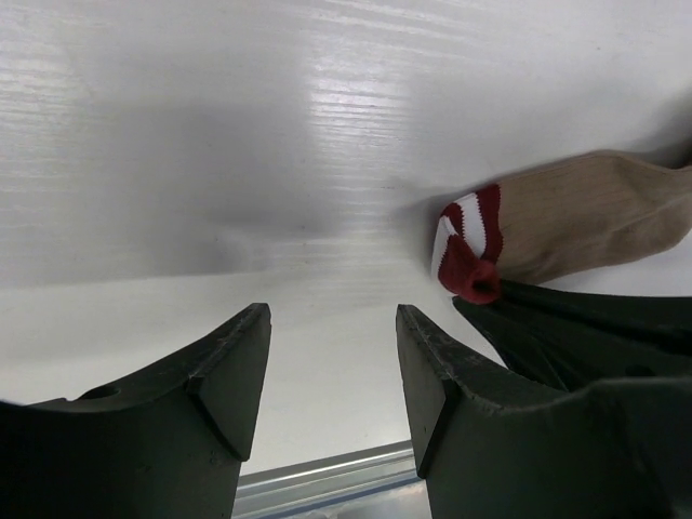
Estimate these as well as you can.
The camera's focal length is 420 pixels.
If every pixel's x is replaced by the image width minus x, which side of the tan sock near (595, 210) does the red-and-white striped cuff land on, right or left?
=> right
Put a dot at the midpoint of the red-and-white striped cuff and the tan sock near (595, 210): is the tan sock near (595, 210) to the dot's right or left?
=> right
